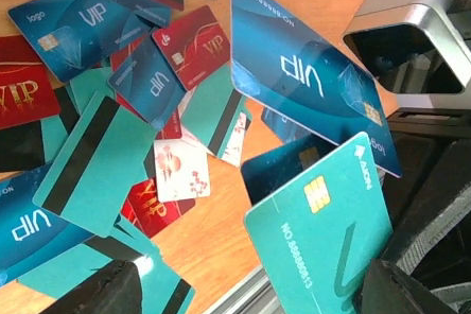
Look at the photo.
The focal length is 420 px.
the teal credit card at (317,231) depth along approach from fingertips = 0.040 metres
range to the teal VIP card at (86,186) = 0.267 metres
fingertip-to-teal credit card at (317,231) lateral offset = right 0.022 metres
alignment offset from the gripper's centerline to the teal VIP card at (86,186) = left 0.108 metres; down 0.074 metres
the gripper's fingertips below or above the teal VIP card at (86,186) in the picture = below
